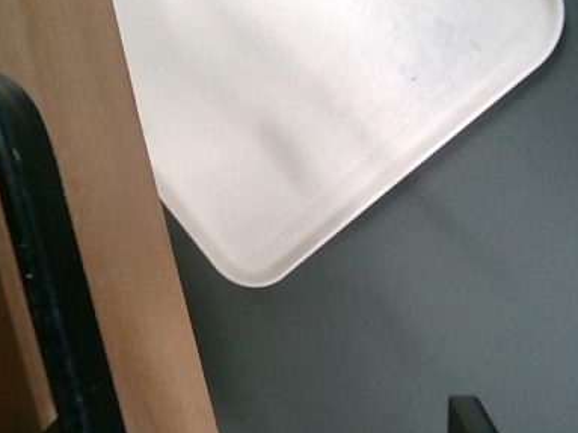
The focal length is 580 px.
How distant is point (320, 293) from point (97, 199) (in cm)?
22.7

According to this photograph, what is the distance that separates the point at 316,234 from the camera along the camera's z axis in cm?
37.9

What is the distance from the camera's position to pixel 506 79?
328 mm

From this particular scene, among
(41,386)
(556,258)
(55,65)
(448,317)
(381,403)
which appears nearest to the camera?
(41,386)

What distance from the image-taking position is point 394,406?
0.39m

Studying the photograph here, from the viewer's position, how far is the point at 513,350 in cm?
35.7

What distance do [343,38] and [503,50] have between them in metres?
0.09

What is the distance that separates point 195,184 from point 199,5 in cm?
11.8

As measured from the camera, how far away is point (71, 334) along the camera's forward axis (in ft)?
0.38

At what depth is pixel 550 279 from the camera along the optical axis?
342mm

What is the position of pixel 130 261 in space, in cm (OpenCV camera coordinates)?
(-5.2, 1.5, 19.4)

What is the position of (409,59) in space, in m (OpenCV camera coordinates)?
(0.072, -0.094, 0.343)

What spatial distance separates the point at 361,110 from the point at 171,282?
0.628 ft

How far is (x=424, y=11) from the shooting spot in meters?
0.34

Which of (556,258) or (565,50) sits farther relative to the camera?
(556,258)

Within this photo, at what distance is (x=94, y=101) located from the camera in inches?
7.64

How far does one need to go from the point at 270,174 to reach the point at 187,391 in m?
0.20

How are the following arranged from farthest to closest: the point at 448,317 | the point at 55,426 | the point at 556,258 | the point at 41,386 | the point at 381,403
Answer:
the point at 381,403
the point at 448,317
the point at 556,258
the point at 41,386
the point at 55,426

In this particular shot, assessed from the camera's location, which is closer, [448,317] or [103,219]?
[103,219]

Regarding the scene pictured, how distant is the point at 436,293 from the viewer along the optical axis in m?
0.37

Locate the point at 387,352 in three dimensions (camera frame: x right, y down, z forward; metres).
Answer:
(0.065, 0.090, 0.383)

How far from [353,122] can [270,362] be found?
0.582ft
